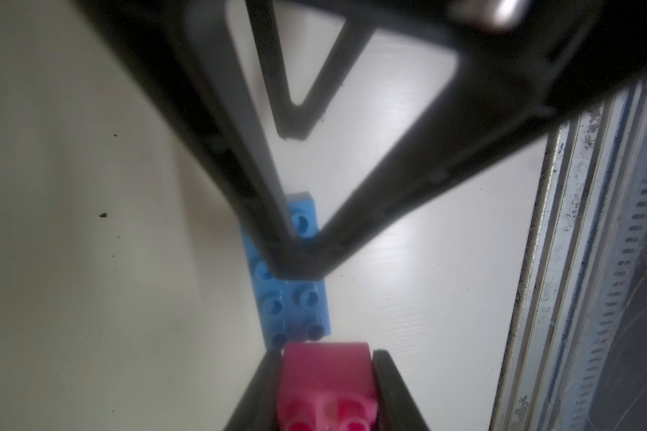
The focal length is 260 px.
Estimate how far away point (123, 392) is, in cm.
18.9
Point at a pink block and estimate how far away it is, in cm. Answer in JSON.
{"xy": [327, 394], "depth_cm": 7.4}
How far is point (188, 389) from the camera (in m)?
0.199
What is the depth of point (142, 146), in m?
0.149
